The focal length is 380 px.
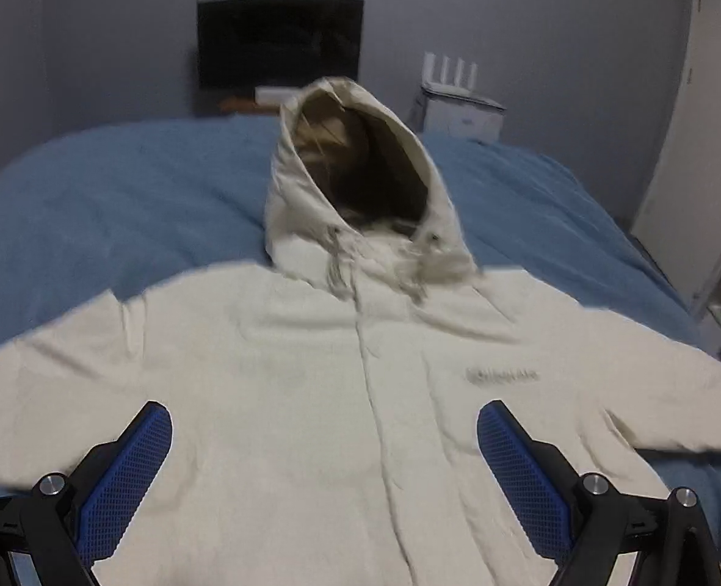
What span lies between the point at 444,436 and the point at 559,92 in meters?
2.02

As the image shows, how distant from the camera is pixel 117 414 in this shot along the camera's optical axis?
0.26m

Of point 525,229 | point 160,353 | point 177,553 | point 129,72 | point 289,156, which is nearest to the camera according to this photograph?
point 177,553

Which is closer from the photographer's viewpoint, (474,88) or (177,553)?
(177,553)

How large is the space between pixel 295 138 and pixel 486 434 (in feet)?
1.57

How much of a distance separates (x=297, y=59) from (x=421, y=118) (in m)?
0.63

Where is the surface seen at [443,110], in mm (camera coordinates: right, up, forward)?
(394, 836, 1564)

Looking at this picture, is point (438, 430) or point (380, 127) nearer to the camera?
point (438, 430)

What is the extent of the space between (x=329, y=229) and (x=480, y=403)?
27.3 centimetres

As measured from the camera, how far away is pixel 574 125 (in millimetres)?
1729

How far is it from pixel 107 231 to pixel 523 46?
1937mm

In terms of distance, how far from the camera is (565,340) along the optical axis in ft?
1.40

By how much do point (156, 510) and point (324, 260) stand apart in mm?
336

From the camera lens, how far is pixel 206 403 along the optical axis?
1.034ft

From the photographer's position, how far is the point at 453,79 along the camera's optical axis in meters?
1.57

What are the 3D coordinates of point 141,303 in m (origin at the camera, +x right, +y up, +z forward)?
(-0.250, -0.011, 0.382)

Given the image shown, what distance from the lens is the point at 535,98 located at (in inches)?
64.50

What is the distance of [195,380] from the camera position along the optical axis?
1.081 feet

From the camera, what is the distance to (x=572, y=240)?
0.64 m

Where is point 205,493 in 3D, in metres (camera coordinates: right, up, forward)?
(-0.121, -0.160, 0.252)

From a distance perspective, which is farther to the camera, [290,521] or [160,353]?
[160,353]

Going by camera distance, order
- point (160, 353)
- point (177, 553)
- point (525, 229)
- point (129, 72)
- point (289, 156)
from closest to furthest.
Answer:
point (177, 553) < point (160, 353) < point (289, 156) < point (525, 229) < point (129, 72)

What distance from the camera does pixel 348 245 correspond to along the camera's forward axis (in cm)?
46.6
